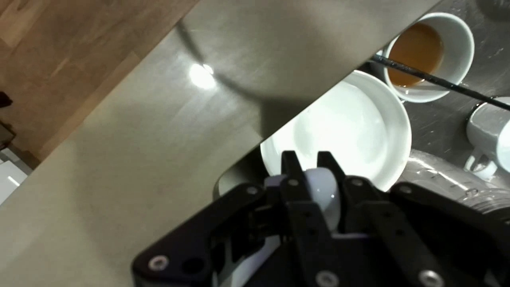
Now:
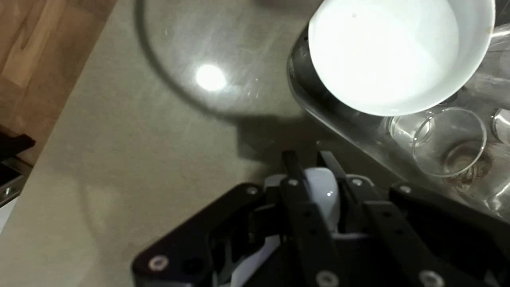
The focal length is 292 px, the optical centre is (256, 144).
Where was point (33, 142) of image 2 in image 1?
[10, 101]
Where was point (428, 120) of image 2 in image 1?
hidden
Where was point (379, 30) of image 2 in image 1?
[325, 132]
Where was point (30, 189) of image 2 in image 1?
out of view
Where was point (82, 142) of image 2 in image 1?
[39, 204]
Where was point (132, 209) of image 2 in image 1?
[70, 259]
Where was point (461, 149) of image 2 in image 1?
hidden
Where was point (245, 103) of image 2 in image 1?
[176, 207]
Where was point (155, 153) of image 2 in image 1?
[97, 224]
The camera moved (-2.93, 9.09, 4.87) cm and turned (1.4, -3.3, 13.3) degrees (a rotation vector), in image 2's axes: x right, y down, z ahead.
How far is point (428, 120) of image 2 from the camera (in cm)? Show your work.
Same point in image 1: hidden, so can't triangulate
Depth by eye ~ 32.5 cm
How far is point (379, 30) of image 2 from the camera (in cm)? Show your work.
Same point in image 1: (325, 132)
Lens distortion: small
Corrected for the turn = (325, 132) rotated by (-1.4, 3.3, -13.3) degrees = (339, 121)
Parallax in y = 121 - 30 = 91 px
Pixels from centre = 121 - 144 = -23 px
Depth = (focal length * move down - pixels from centre * move ahead) / parallax = (292 * 9.09 - (-23) * 4.87) / 91 = (2654.28 - (-112.01)) / 91 = 2766.29 / 91 = 30.4 cm
